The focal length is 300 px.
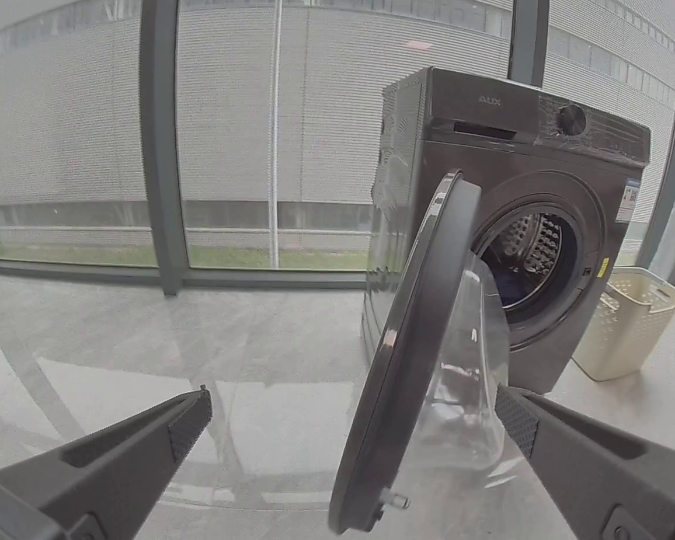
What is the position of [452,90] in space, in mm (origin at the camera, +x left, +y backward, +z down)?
(-181, -407, -281)

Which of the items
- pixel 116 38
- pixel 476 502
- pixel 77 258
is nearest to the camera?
pixel 476 502

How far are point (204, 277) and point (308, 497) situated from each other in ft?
3.329

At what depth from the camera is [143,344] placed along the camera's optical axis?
961 mm

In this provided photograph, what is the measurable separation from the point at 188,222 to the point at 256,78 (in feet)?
2.219

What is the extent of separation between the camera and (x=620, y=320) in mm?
745

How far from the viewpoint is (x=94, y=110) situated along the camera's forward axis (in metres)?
0.960

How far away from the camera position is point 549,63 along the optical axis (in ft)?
3.079

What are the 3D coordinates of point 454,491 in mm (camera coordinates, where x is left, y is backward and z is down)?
(-267, -596, 527)

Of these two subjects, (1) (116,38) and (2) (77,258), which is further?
(2) (77,258)

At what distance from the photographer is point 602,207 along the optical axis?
51.9 centimetres

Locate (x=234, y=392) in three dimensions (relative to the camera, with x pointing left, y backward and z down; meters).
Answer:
(0.301, -0.838, 0.362)

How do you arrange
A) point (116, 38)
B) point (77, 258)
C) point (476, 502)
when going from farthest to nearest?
1. point (77, 258)
2. point (116, 38)
3. point (476, 502)

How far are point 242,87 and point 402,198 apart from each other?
34.50 inches

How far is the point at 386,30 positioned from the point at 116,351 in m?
1.543

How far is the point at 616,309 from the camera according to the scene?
2.487ft

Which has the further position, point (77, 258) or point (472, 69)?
point (77, 258)

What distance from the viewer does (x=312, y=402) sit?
2.728 feet

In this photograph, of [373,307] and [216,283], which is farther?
[216,283]

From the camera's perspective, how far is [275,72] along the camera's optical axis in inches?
39.17

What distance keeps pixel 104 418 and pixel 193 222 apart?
2.810 feet

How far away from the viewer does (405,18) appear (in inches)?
36.04

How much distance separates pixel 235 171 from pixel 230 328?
2.067 ft
